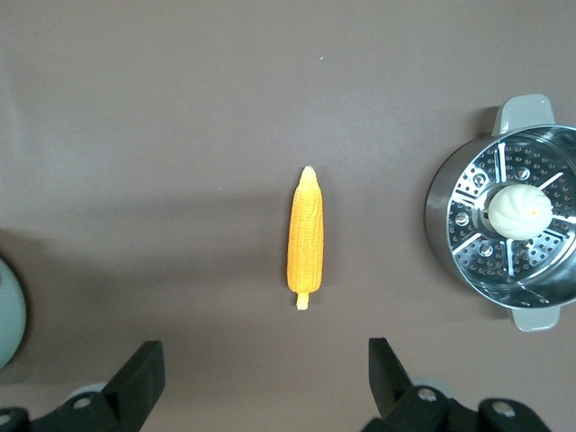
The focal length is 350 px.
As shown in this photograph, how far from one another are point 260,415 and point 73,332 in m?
0.330

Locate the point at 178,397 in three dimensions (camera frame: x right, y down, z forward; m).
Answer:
(-0.182, 0.294, 0.565)

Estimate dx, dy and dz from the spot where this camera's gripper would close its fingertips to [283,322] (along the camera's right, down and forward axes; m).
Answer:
(0.001, 0.104, 0.378)

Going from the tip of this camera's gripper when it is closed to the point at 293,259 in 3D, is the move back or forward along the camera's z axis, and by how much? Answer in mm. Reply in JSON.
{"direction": "forward", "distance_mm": 328}

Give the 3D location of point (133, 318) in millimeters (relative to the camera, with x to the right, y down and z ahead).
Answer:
(-247, 159, 546)

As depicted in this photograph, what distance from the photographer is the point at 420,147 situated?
0.496m

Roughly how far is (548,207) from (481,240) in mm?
94

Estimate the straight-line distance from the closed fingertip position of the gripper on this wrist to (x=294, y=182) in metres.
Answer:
0.362

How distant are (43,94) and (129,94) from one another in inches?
4.92

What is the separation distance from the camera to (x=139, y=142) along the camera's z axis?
504 mm

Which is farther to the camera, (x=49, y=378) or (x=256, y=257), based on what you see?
(x=49, y=378)

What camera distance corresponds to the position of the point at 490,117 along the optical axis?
48.7 centimetres

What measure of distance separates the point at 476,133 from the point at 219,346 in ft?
1.644

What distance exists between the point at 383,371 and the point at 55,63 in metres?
0.586

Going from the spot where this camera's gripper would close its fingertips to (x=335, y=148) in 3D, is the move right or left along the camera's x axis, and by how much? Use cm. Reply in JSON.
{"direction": "right", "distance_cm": 7.5}

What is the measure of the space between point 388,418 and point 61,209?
0.573 meters

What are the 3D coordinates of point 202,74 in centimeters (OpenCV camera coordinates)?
(-12.3, -20.1, 48.7)

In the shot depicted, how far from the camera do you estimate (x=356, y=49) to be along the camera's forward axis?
1.567 ft

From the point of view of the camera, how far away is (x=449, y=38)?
47.2 cm

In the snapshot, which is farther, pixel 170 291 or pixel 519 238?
pixel 170 291

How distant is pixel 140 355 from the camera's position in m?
0.134

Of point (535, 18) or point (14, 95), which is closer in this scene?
point (535, 18)

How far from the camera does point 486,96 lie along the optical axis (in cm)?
48.3

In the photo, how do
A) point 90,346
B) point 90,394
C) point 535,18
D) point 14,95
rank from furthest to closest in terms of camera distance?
1. point 90,346
2. point 14,95
3. point 535,18
4. point 90,394

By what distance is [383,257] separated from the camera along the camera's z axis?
1.717 ft

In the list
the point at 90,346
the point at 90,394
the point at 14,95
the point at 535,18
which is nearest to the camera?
the point at 90,394

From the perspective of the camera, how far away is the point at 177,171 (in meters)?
0.509
